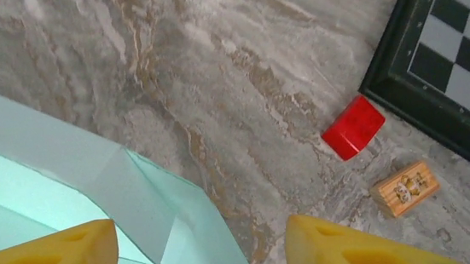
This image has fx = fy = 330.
**the depth at the red block at [359, 123]? [meters] Tell me briefly.**
Estimated at 0.306 m.

**How long is a straight line from the fingertips to the wooden block at [397, 194]? [meters] Tell me briefly.**
Looks like 0.271 m.

**right of the claw: the red block at [359, 123]?**
yep

